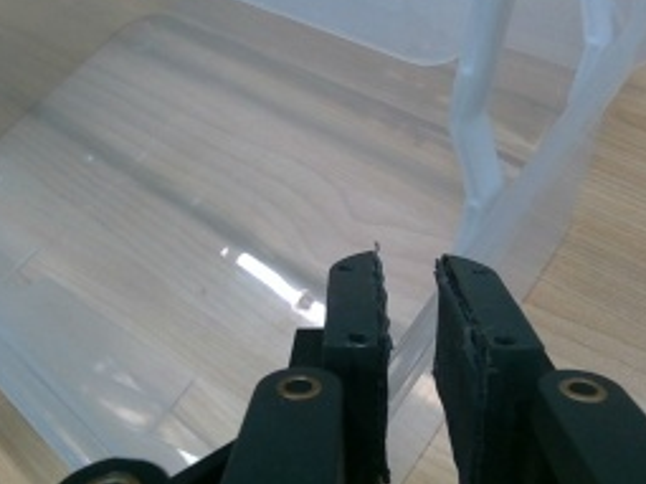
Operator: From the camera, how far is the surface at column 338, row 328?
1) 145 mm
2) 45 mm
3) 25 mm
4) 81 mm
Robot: 4
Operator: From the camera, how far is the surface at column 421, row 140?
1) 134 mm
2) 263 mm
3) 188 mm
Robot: 2
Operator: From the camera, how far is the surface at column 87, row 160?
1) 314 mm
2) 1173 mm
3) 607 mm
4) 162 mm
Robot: 1
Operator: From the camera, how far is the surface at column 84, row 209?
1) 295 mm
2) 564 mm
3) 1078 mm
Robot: 1
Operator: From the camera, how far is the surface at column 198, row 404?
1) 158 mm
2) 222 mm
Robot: 2
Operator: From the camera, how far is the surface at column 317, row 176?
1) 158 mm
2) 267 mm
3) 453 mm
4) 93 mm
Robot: 2
